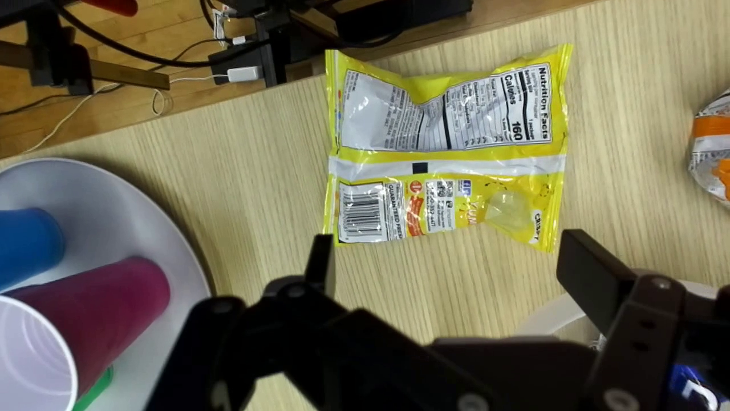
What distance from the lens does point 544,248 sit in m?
0.27

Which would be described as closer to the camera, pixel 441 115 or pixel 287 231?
pixel 441 115

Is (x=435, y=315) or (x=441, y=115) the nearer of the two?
(x=441, y=115)

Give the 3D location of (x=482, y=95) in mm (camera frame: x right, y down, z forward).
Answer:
(71, -68, 258)

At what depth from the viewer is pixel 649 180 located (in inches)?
10.77

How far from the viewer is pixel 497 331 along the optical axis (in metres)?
0.31

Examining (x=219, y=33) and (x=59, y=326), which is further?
(x=219, y=33)

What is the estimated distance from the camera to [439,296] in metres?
0.32

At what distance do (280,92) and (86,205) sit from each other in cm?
19.8

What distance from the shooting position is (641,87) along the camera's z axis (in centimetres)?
26.4

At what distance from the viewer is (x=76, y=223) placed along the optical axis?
359 millimetres

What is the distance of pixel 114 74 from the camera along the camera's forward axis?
39.5 cm

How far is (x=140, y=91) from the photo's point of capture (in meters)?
1.09

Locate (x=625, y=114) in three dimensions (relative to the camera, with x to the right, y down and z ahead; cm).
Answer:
(16.5, -5.8, 26.9)

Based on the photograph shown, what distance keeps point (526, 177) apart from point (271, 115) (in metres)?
0.18

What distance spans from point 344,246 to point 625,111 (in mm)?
212

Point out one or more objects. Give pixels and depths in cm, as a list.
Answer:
- yellow snack bag (445, 160): 26.1 cm

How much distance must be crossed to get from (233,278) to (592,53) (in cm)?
30.9
